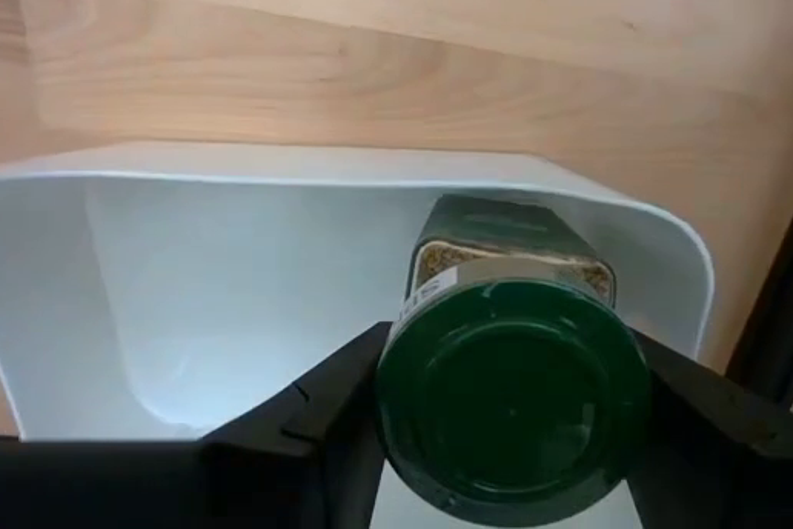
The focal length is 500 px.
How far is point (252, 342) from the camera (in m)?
0.20
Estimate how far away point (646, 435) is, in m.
0.08
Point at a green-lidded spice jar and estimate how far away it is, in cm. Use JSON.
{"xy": [515, 377], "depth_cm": 7.6}
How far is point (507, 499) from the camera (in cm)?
8.1
